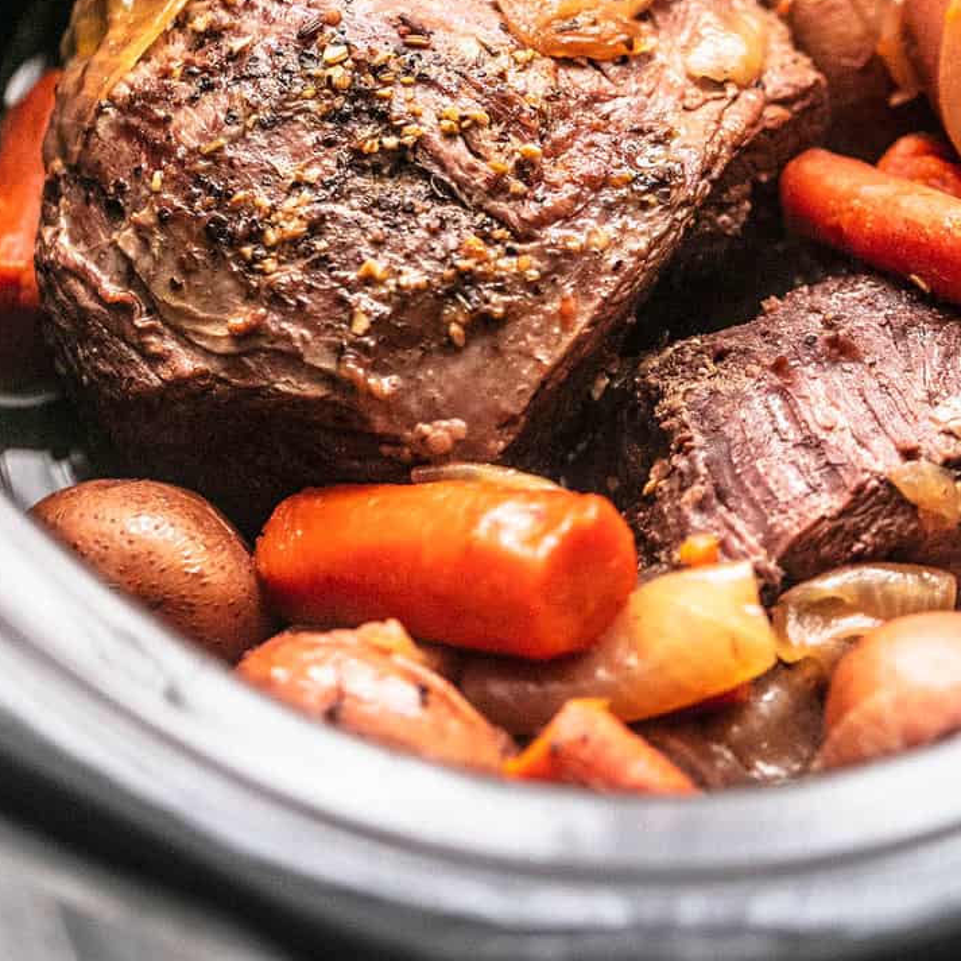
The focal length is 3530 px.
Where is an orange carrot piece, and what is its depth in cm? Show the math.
Position in the image: (452, 564)
Edge pixels: (258, 550), (636, 574)
Size in the image = sqrt((636 - 258)**2 + (574 - 550)**2) = 379 px
Real size ~ 5.7 cm
Depth = focal length * real size / size in the image = 3530 * 5.7 / 379 = 53.1 cm
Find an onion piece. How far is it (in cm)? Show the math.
Position in the image: (640, 654)
Edge pixels: (476, 705), (764, 615)
Size in the image = sqrt((764 - 476)**2 + (705 - 615)**2) = 302 px
Real size ~ 4.5 cm
Depth = focal length * real size / size in the image = 3530 * 4.5 / 302 = 52.6 cm
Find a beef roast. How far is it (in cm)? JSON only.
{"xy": [387, 135], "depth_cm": 55.4}
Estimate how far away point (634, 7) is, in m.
0.58
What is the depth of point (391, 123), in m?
0.56
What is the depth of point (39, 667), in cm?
44.9
